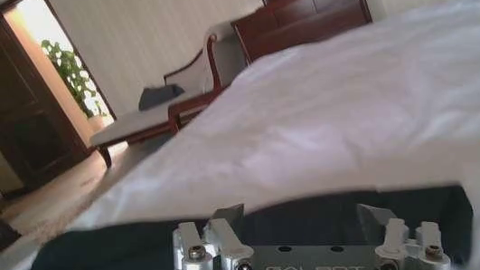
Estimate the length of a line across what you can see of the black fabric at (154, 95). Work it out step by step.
Real size: about 44.7 cm
Edge pixels: (139, 101), (178, 86)
Size in the image = sqrt((178 - 139)^2 + (101 - 86)^2) = 42 px
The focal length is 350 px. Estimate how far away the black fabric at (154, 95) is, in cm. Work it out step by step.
Distance from the camera = focal length * real size / size in the image = 350 * 44.7 / 42 = 372.5 cm
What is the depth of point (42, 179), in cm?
421.9
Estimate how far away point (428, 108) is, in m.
0.52
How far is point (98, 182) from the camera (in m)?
3.37
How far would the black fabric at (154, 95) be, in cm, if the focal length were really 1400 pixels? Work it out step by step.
Distance from the camera = focal length * real size / size in the image = 1400 * 44.7 / 42 = 1490.0 cm
